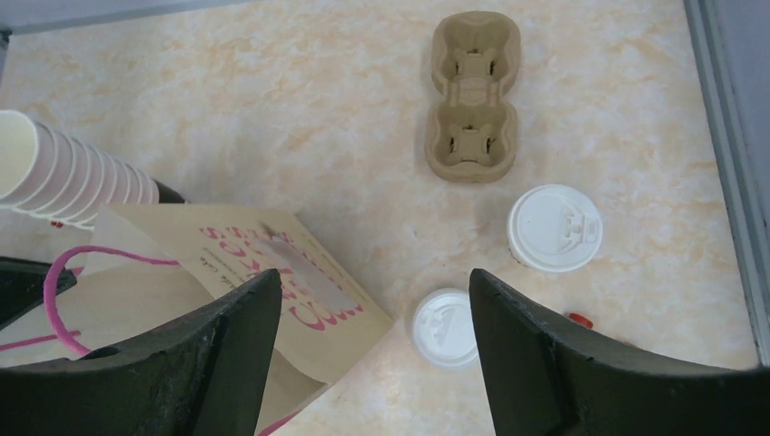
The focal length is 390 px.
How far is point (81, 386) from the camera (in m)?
0.049
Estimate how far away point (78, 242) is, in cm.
60.0
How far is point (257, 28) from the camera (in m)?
0.630
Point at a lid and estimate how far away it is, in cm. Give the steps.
Position in the image: (442, 326)
Edge pixels: (436, 290), (448, 367)
Apparent size = √((448 - 436)² + (367 - 290)²) = 78 px
Real size ≈ 9.1 cm
Distance from the camera = focal length · real size / apparent size = 390 · 9.1 / 78 = 45.5 cm
